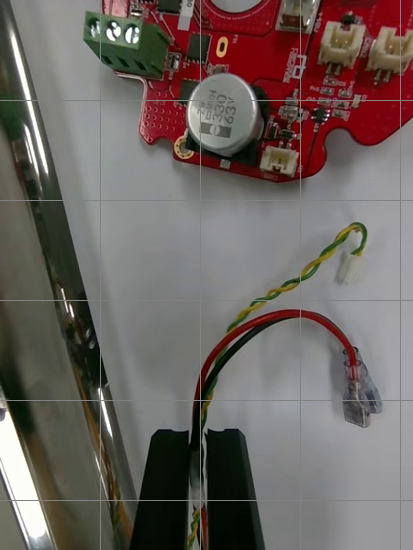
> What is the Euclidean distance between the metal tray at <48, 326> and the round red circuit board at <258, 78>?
9.2 centimetres
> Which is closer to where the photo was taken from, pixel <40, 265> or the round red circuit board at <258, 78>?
The round red circuit board at <258, 78>
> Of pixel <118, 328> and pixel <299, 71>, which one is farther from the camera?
Pixel <118, 328>
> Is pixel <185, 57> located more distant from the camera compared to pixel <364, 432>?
No
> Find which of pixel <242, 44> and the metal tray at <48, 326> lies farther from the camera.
The metal tray at <48, 326>
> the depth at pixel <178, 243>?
10.5 centimetres
